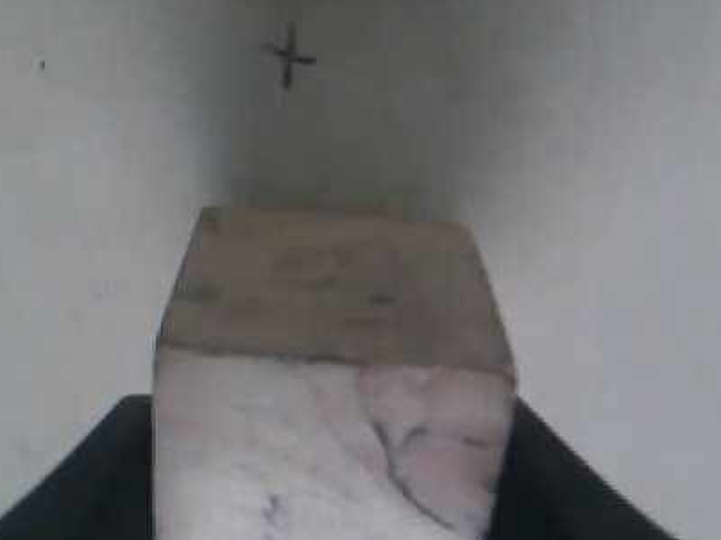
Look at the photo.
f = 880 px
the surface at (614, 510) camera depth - 9 cm
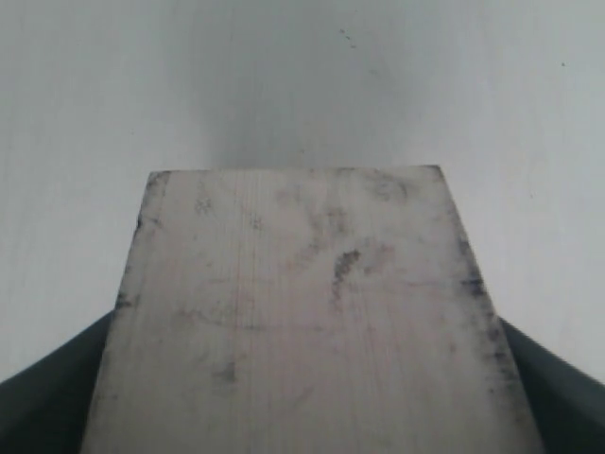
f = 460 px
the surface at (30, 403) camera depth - 7 cm
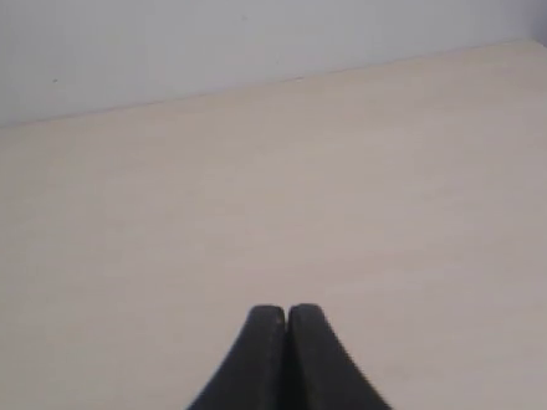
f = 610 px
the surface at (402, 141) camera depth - 56 cm
